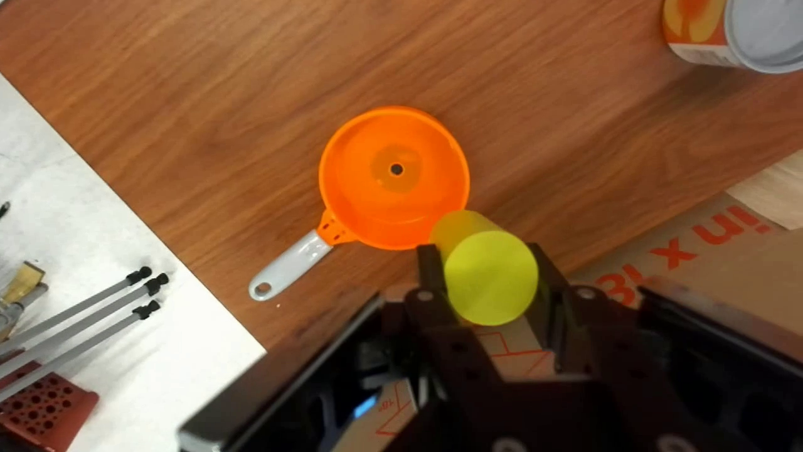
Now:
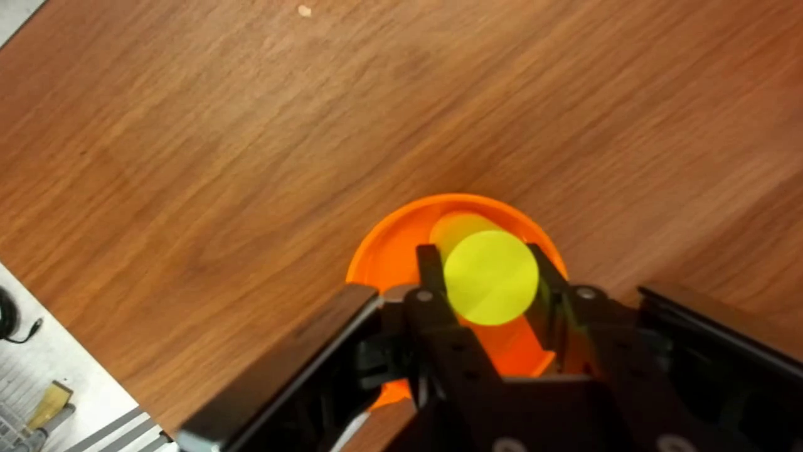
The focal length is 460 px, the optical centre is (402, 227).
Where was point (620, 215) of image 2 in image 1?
[517, 127]
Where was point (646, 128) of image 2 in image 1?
[540, 66]
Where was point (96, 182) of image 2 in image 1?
[134, 72]
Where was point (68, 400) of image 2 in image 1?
[40, 280]
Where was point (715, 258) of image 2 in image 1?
[576, 161]
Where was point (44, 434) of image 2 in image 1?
[20, 308]
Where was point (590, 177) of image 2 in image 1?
[500, 98]
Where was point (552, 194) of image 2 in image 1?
[473, 108]
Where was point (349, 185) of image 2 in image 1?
[330, 90]
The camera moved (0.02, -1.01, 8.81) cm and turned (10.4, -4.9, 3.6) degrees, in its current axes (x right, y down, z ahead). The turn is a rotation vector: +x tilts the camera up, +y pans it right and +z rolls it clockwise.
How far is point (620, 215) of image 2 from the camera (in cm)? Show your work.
Match in image 1: (517, 127)
Lens distortion: small
With the camera's turn undone = (517, 127) rotated by (-10.4, 4.9, -3.6) degrees = (553, 202)
Disparity in x = 553 - 620 = -67 px
Pixels from centre = 553 - 402 = 151 px
Depth = (focal length · move right - pixels from centre · move ahead) / disparity = (460 · 0.02 - 151 · 8.81) / (-67) = (9.2 - 1330.31) / (-67) = -1321.11 / (-67) = 19.7 cm
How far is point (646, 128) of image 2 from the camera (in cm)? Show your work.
Match in image 1: (540, 66)
Lens distortion: small
With the camera's turn undone = (540, 66) rotated by (-10.4, 4.9, -3.6) degrees = (569, 143)
Disparity in x = 569 - 646 = -77 px
Pixels from centre = 569 - 402 = 167 px
Depth = (focal length · move right - pixels from centre · move ahead) / disparity = (460 · 0.02 - 167 · 8.81) / (-77) = (9.2 - 1471.27) / (-77) = -1462.07 / (-77) = 19.0 cm
